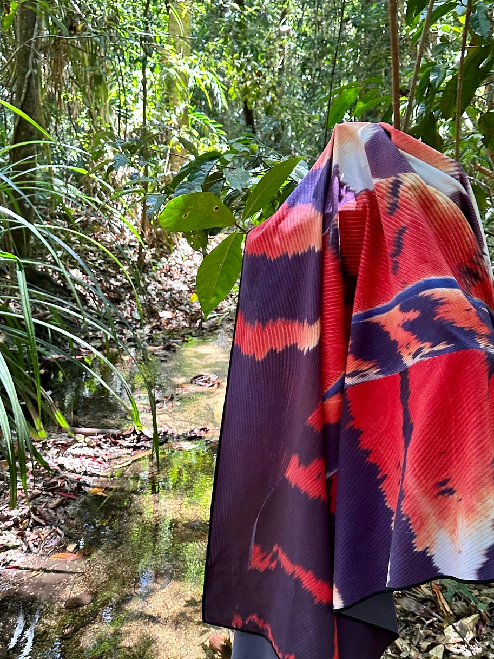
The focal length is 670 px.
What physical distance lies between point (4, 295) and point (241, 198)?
3.94 feet

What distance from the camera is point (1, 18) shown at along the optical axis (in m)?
3.80

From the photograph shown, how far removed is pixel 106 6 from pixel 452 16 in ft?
7.20

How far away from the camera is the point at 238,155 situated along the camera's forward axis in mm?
1646

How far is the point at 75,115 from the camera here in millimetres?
4536

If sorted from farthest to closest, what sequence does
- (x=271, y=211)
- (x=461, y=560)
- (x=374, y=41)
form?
(x=374, y=41), (x=271, y=211), (x=461, y=560)

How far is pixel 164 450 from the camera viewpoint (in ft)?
9.47

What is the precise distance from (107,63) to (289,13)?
14.4 ft

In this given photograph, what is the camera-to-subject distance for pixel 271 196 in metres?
1.12

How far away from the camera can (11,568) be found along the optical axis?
6.84 ft

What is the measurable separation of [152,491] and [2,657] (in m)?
0.91

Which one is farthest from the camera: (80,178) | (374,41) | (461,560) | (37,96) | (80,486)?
(374,41)

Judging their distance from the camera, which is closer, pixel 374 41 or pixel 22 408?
pixel 22 408

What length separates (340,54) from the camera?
21.4ft

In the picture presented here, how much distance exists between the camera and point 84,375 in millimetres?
3403

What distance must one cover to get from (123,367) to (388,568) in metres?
3.00

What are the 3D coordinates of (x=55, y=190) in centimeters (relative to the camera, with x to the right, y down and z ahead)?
(-67, -48, 240)

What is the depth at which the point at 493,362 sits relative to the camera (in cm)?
81

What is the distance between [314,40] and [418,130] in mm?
6925

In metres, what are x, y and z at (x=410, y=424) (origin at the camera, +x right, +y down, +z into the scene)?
(0.20, 0.12, 0.81)

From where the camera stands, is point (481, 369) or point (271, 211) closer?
point (481, 369)

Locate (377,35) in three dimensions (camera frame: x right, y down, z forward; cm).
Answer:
(107, -238, 567)

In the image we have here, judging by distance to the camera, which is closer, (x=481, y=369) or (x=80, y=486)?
(x=481, y=369)
